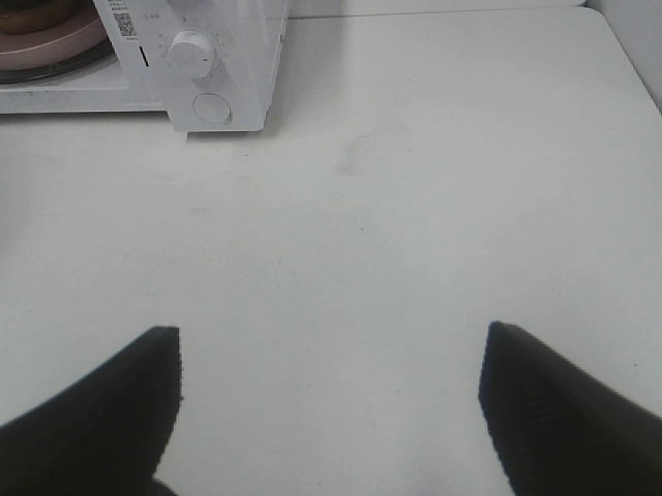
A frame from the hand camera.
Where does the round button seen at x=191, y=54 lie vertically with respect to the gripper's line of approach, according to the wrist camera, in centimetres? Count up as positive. 5.3
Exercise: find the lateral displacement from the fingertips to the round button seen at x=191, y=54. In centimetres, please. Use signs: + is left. 11.1
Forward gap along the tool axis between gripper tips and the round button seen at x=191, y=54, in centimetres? 36.8
